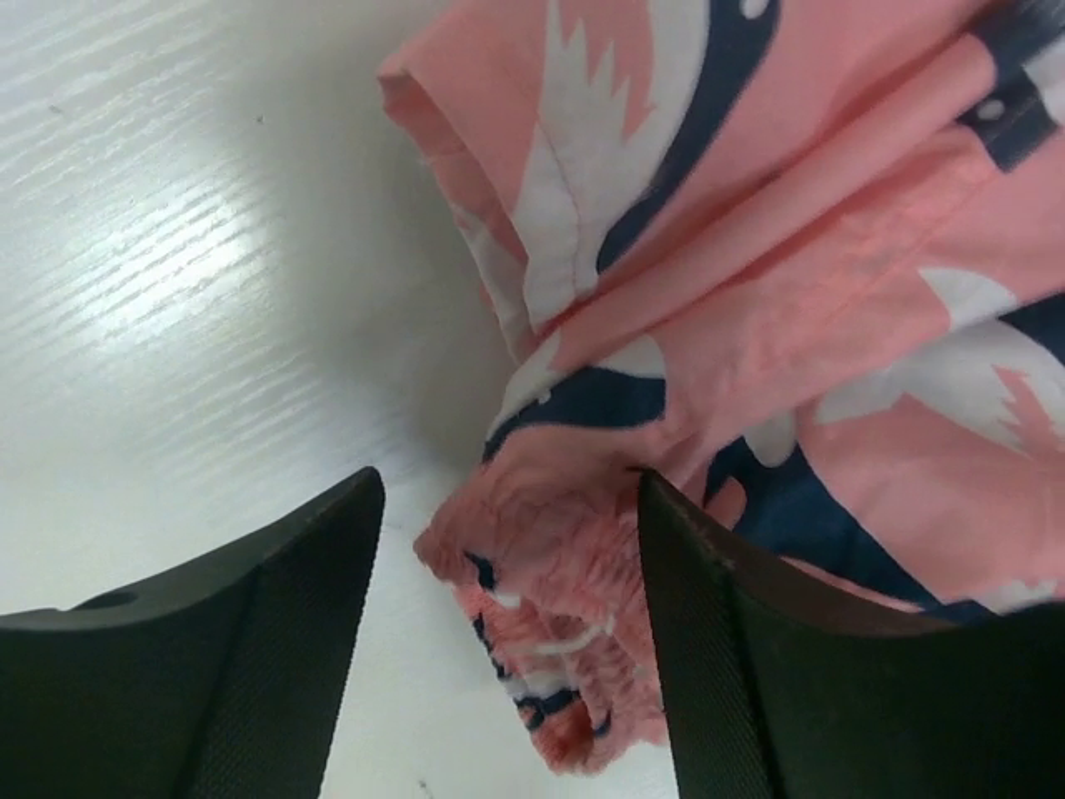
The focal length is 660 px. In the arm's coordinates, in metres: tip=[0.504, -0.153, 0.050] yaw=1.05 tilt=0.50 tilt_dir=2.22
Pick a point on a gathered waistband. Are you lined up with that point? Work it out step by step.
Gathered waistband: at (566, 583)
Where the gripper would land: (505, 478)
Error right in the image ≈ 0.012 m
Error up in the image ≈ -0.022 m
Image right, in the arm's axes = (cos(yaw), sin(yaw)) = (cos(1.05), sin(1.05)) = (0.498, 0.867)
Image up, in the arm's axes = (-sin(yaw), cos(yaw)) = (-0.867, 0.498)
Move = error right × image right + error up × image up = 0.012 × (0.498, 0.867) + (-0.022) × (-0.867, 0.498) = (0.025, -0.001) m
New position = tip + move = (0.504, -0.153) + (0.025, -0.001) = (0.529, -0.154) m
Length of the move = √(0.025² + (-0.001)²) = 0.025 m
Lined up (within 0.02 m)? 0.025 ≥ 0.02, so no
